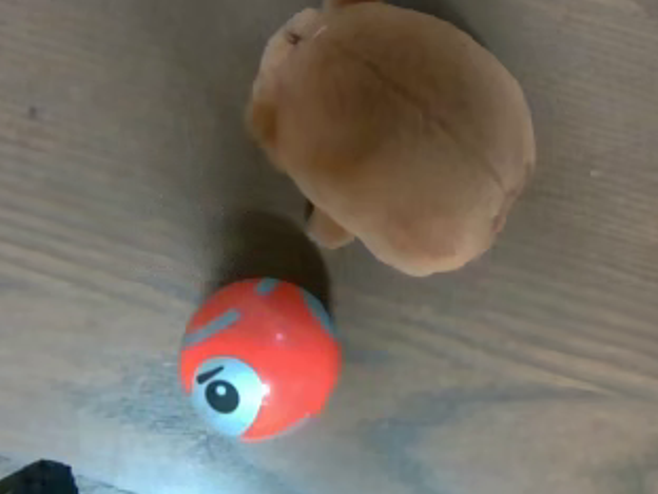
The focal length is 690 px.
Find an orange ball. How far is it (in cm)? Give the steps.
Position in the image: (258, 362)
Endpoints: (182, 384), (334, 333)
Apparent size = √((334 - 182)² + (384 - 333)²) = 160 px
Actual size ≈ 5.5 cm
Distance from the camera = focal length × actual size / apparent size = 690 × 5.5 / 160 = 23.7 cm
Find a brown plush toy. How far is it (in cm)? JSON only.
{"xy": [391, 121], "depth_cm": 22.3}
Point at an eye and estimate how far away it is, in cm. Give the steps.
Position in the image: (226, 393)
Endpoints: (194, 378), (258, 410)
Apparent size = √((258 - 194)² + (410 - 378)²) = 72 px
Actual size ≈ 2.4 cm
Distance from the camera = focal length × actual size / apparent size = 690 × 2.4 / 72 = 23.0 cm
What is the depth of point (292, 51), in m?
0.235
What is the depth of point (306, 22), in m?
0.243
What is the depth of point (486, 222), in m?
0.240
